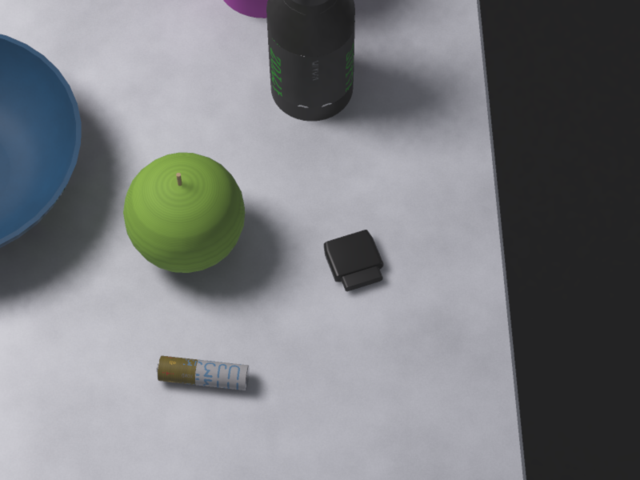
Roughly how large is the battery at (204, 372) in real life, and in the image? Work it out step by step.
Actual size ≈ 5.1 cm
Edge pixels: (156, 367), (248, 377)
Apparent size = √((248 − 156)² + (377 − 367)²) = 93 px
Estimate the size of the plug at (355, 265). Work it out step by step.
Actual size ≈ 3.3 cm
Edge pixels: (346, 235), (362, 287)
Apparent size = √((362 − 346)² + (287 − 235)²) = 54 px
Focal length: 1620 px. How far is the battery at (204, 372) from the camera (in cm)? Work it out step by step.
Distance = focal length × actual size ÷ apparent size = 1620 × 5.1 ÷ 93 = 88.8 cm
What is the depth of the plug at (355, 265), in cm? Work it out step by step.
Distance = focal length × actual size ÷ apparent size = 1620 × 3.3 ÷ 54 = 99.0 cm
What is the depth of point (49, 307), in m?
0.933
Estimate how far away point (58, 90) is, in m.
0.965
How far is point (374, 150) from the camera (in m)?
0.983
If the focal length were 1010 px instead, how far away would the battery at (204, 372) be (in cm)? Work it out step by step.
Distance = focal length × actual size ÷ apparent size = 1010 × 5.1 ÷ 93 = 55.4 cm
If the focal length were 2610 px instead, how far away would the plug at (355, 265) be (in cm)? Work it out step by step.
Distance = focal length × actual size ÷ apparent size = 2610 × 3.3 ÷ 54 = 159.5 cm
